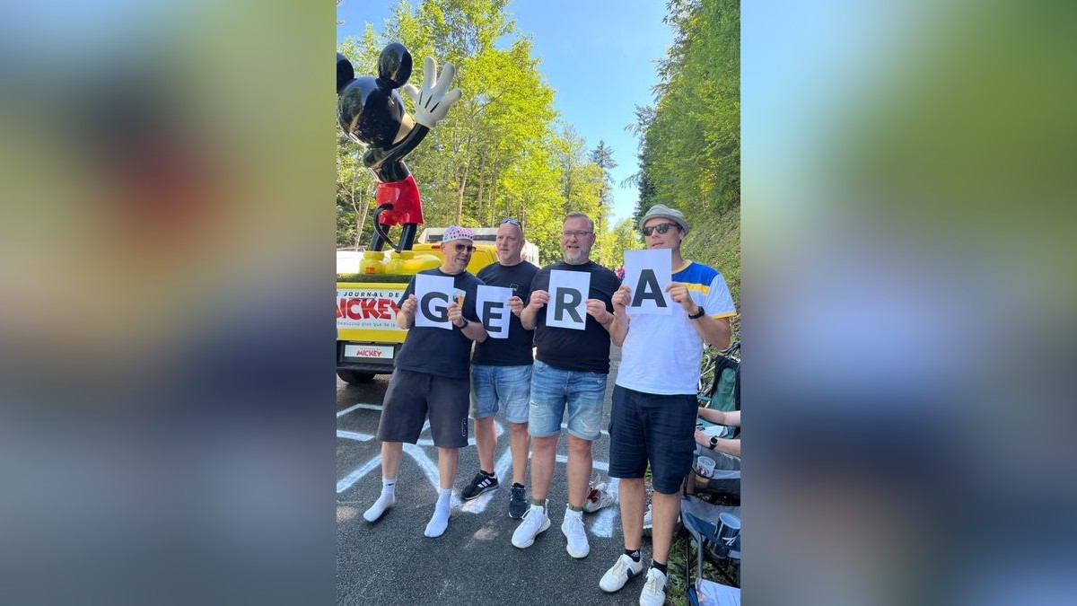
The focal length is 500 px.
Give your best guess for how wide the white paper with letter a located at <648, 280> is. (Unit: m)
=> 0.23
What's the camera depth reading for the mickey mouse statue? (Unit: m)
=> 4.44
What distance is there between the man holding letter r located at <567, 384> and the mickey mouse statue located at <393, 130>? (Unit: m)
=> 2.98
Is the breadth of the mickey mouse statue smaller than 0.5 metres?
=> No.
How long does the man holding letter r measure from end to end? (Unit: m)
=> 1.89
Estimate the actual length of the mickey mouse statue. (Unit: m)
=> 1.78
